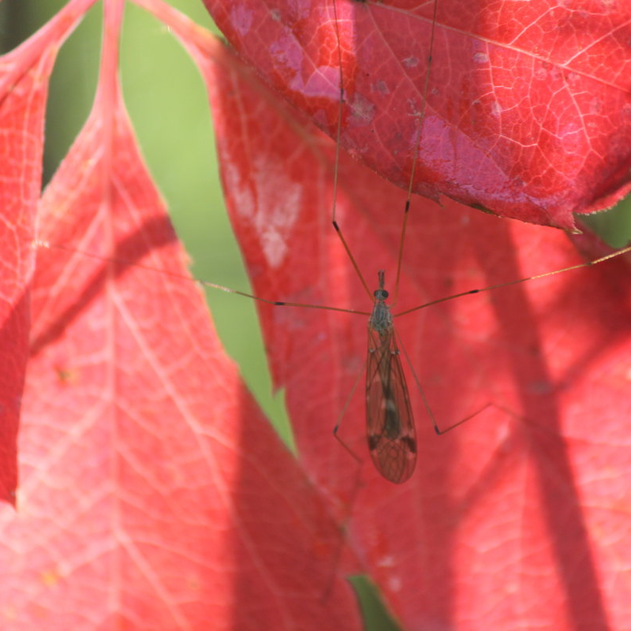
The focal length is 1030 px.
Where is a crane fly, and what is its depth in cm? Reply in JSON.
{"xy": [387, 397], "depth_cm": 7.5}
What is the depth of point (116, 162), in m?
0.070
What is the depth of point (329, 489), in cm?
7.1
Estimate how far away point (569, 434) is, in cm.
6.8
